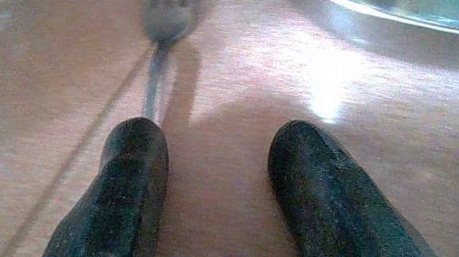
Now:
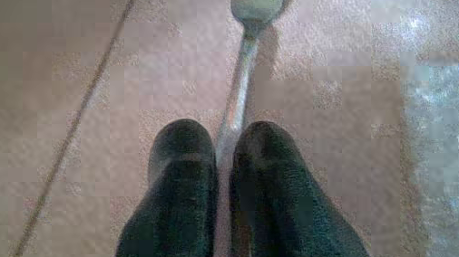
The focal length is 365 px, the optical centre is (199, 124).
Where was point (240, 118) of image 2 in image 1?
moved
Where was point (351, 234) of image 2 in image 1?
on the gripper
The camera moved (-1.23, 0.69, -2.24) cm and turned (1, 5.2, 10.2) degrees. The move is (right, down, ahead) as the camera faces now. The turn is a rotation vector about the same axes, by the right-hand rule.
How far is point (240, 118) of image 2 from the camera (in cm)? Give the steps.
Match in image 1: it moved, so can't triangulate
Estimated depth ~ 12.0 cm
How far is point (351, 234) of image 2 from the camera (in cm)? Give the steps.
Match in image 1: it moves with the camera, so can't triangulate
Estimated depth ~ 6.5 cm
